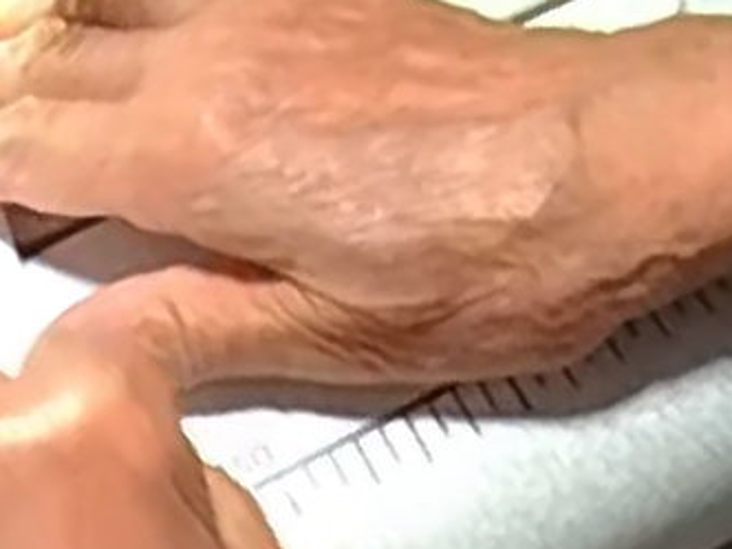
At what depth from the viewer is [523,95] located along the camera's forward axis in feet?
0.959

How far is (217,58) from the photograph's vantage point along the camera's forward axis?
0.301 metres

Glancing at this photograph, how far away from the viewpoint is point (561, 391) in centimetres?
31.3

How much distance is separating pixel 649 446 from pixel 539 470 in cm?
2.1

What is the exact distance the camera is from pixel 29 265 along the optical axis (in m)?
0.332

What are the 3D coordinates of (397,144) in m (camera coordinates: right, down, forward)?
(0.005, -0.022, 0.290)

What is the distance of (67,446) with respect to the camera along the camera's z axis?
226mm

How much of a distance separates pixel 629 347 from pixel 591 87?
5.3 centimetres

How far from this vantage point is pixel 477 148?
0.289 m

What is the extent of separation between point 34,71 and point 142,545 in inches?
4.89

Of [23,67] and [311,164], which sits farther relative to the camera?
[23,67]

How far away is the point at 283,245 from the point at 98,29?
0.065 m

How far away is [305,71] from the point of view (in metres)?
0.296

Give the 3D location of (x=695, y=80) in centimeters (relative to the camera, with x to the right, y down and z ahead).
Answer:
(5.7, -3.3, 29.0)

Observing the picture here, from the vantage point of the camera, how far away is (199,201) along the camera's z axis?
0.955 ft

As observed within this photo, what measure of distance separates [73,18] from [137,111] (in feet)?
0.124

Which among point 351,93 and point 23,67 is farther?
point 23,67

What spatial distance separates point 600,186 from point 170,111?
75mm

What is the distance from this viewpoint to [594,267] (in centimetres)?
28.7

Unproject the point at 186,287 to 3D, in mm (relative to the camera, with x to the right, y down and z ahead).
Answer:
(-31, 2, 303)
